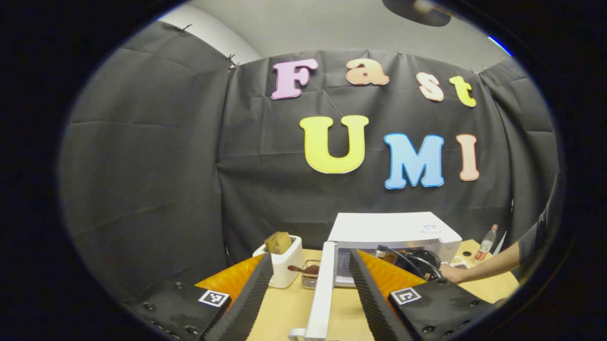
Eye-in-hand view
What is the Euclidean distance between the white toaster @ (283, 261) and the spot at (206, 231)? 54.5 cm
Which has the larger distance to the camera, the spot at (407, 178) or the microwave @ (395, 231)? The spot at (407, 178)
I'd like to know the distance between the spot at (279, 84) and the microwave @ (395, 231). 104.2 cm
